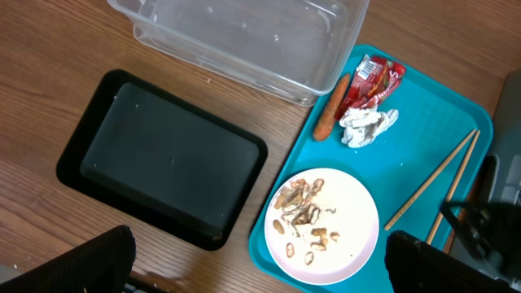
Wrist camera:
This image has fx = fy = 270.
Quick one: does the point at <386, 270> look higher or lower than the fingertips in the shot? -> lower
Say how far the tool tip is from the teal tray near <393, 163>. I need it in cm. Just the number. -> 42.4
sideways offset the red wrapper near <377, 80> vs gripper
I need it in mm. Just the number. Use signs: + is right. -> 193
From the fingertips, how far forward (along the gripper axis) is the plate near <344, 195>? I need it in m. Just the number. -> 0.284
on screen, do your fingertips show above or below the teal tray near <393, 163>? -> below
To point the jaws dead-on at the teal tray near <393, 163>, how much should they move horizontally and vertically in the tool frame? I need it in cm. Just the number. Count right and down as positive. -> (22.8, 15.3)
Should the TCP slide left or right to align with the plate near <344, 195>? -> right
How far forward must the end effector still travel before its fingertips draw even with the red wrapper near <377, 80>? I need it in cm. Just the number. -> 37.3
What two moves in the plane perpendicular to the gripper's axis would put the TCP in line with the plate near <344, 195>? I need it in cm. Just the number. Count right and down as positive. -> (13.7, 19.1)
